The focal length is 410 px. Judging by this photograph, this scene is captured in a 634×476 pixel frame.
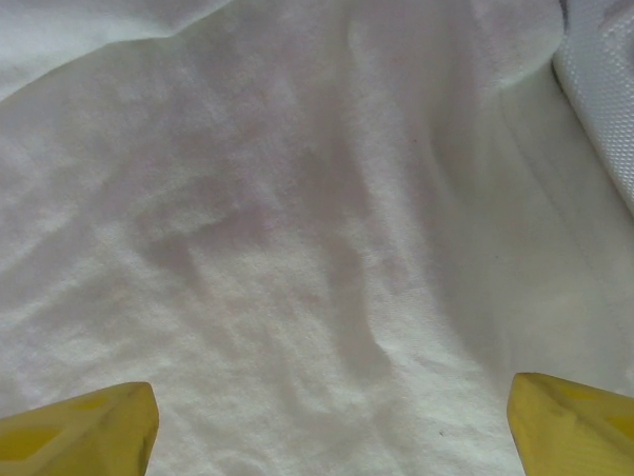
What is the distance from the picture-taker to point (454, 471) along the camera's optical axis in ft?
0.473

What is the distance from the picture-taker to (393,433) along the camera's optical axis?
0.468ft

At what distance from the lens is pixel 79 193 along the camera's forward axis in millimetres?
133

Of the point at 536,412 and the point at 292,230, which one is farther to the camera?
the point at 292,230

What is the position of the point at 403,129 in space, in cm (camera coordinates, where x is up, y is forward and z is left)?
(3.4, 12.7, -2.7)

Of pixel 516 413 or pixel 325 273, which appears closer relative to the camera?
pixel 516 413

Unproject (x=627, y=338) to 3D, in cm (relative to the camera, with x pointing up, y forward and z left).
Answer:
(-3.4, 13.5, -10.5)

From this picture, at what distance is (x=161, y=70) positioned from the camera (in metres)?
0.127

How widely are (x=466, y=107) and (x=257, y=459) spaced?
0.139 meters

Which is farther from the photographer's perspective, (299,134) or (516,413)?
(299,134)

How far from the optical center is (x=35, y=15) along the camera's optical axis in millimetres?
125

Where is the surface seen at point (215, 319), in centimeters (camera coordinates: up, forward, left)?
(-2.7, 13.8, 3.4)

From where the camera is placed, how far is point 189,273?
13.6 cm

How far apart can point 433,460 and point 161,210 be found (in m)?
0.128

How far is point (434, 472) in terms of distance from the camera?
14.4 cm

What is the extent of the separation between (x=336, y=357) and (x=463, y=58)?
0.104 metres

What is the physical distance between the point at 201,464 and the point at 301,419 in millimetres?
41

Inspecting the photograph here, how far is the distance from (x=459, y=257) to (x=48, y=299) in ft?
0.453

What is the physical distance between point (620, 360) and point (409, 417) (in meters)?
0.074

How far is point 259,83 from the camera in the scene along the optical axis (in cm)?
12.6

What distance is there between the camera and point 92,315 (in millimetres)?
139
